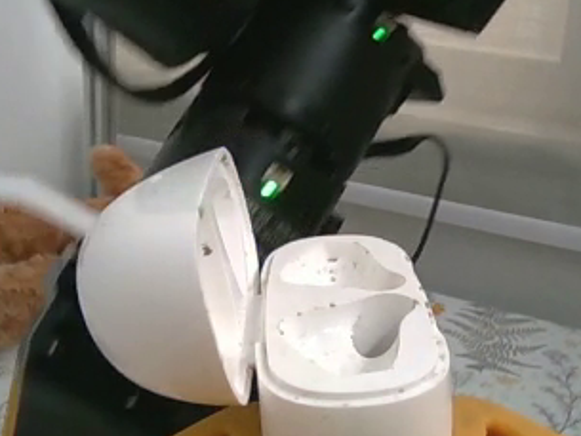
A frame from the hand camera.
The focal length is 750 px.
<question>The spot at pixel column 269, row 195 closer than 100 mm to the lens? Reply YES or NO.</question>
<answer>NO</answer>
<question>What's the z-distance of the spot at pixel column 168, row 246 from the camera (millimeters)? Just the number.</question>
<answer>81</answer>
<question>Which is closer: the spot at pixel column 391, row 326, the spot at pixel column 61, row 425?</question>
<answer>spot at pixel column 391, row 326</answer>
